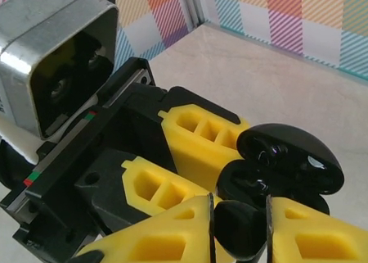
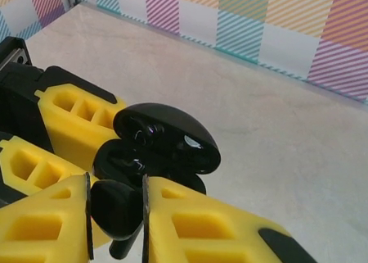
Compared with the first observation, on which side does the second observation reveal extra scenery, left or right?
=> right
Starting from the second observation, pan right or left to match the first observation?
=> left
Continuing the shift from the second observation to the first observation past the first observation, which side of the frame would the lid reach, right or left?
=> right
